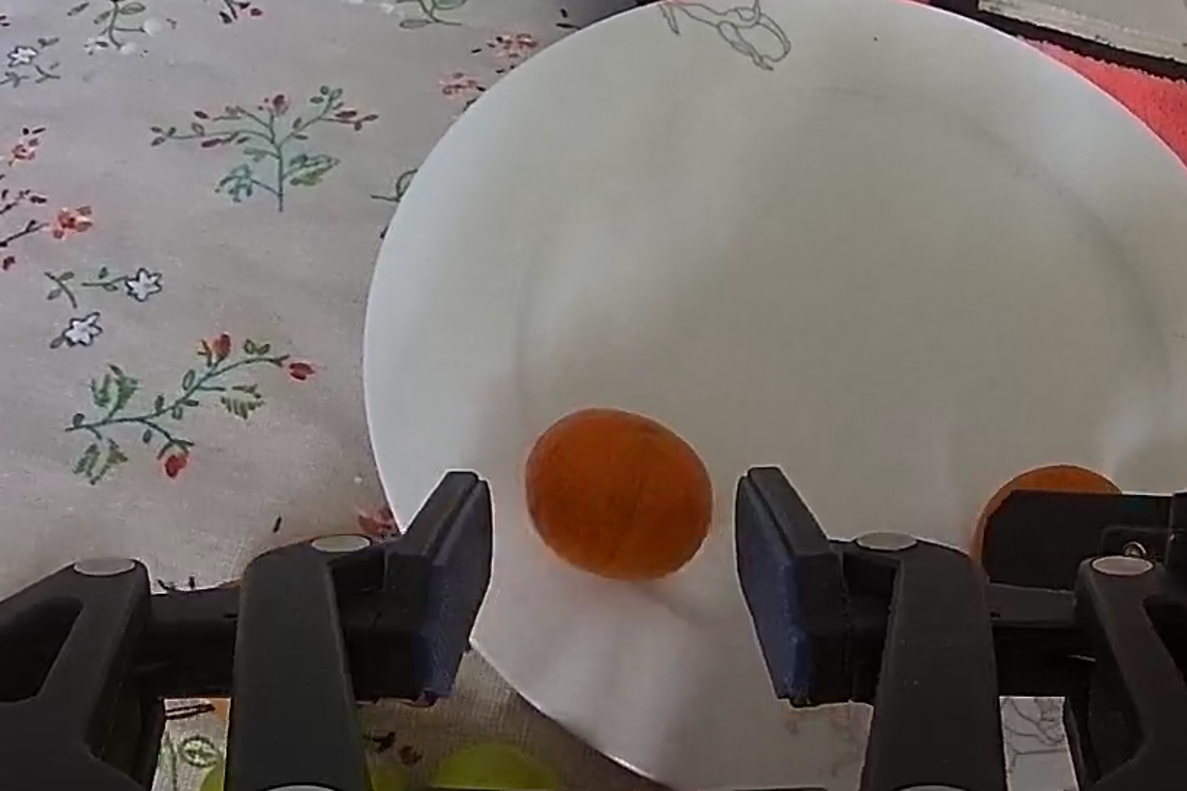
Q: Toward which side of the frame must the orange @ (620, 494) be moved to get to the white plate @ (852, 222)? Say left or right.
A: Right.
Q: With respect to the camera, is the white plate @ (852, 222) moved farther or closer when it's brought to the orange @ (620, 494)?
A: Closer.
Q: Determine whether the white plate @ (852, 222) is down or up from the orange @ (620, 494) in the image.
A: Up.
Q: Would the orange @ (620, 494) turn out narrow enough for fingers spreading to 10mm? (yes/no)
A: No.
